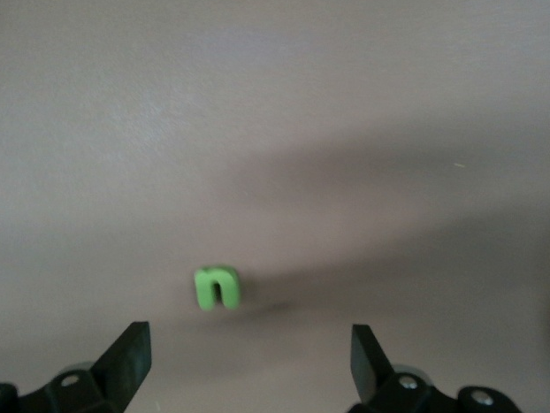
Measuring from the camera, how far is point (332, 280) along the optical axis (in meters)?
0.201

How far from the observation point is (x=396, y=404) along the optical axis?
0.311 ft

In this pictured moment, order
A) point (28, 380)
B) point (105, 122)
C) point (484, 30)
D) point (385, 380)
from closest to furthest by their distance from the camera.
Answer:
point (385, 380), point (484, 30), point (105, 122), point (28, 380)

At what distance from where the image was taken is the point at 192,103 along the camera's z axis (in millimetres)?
186

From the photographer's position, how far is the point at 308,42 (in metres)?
0.176

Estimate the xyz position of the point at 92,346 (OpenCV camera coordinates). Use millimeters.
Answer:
(-118, 90, 219)

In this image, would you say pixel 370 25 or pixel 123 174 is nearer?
pixel 370 25

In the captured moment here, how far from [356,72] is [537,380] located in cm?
21.2

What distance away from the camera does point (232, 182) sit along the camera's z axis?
0.193 metres

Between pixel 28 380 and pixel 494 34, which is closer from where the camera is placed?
pixel 494 34

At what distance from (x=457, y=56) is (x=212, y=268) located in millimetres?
174

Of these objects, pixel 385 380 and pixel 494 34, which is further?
pixel 494 34

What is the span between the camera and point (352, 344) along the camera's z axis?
14.3 centimetres

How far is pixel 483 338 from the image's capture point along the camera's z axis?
0.202m

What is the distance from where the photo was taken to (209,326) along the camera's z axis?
211 millimetres

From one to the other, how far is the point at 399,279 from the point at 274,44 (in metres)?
0.147

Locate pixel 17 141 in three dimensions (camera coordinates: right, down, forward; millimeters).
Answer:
(-149, -37, 196)

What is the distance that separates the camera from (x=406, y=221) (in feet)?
0.626

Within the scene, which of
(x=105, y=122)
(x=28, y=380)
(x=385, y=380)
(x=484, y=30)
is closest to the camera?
(x=385, y=380)

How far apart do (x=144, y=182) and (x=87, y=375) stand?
0.111 m

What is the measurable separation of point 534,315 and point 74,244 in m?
0.276

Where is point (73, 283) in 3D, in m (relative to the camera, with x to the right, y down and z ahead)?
(-0.125, 0.048, 0.211)

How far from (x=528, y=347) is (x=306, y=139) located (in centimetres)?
18.1
